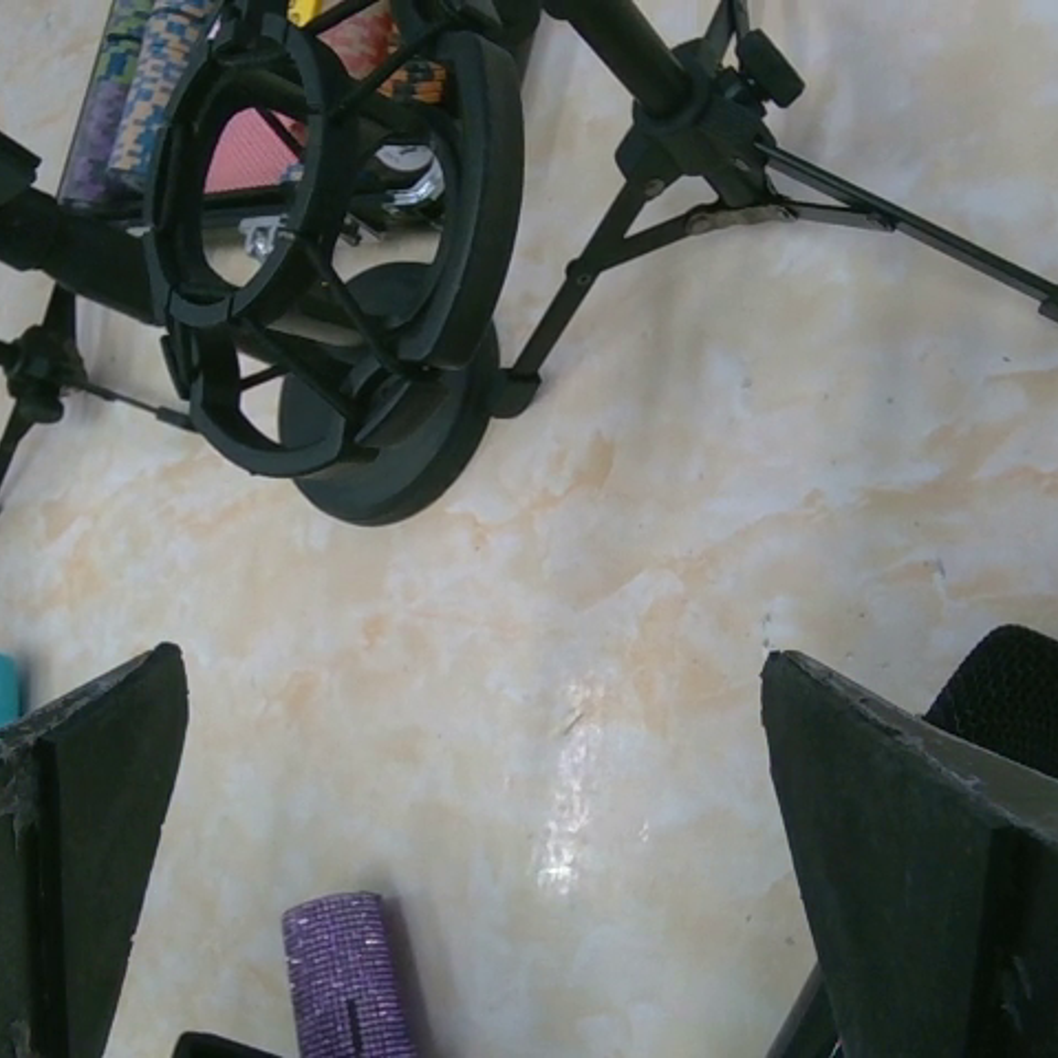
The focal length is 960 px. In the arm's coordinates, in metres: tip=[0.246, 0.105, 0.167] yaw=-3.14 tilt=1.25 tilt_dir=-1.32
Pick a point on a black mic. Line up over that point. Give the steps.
Black mic: at (1039, 704)
Going straight down, the gripper lands at: (806, 742)
Offset right in the picture ≈ 0.064 m
Offset up in the picture ≈ 0.002 m
Picture right, in the arm's axes = (cos(yaw), sin(yaw)) = (cos(-3.14), sin(-3.14)) = (-1.000, -0.002)
Picture up, in the arm's axes = (-sin(yaw), cos(yaw)) = (0.002, -1.000)
Move = offset right × picture right + offset up × picture up = 0.064 × (-1.000, -0.002) + 0.002 × (0.002, -1.000) = (-0.064, -0.002) m
Goal = tip + move = (0.246, 0.105) + (-0.064, -0.002) = (0.182, 0.103) m
Distance to move = √((-0.064)² + (-0.002)²) = 0.064 m
Lined up before the move (within 0.02 m)? 0.064 ≥ 0.02, so no
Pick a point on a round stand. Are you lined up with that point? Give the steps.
Round stand: at (371, 494)
Going straight down, the gripper lands at: (806, 742)
Offset right in the picture ≈ -0.160 m
Offset up in the picture ≈ 0.104 m
Picture right, in the arm's axes = (cos(yaw), sin(yaw)) = (cos(-3.14), sin(-3.14)) = (-1.000, -0.002)
Picture up, in the arm's axes = (-sin(yaw), cos(yaw)) = (0.002, -1.000)
Move = offset right × picture right + offset up × picture up = -0.160 × (-1.000, -0.002) + 0.104 × (0.002, -1.000) = (0.160, -0.104) m
Goal = tip + move = (0.246, 0.105) + (0.160, -0.104) = (0.406, 0.001) m
Distance to move = √(0.160² + (-0.104)²) = 0.191 m
Lined up (within 0.02 m)? 0.191 ≥ 0.02, so no
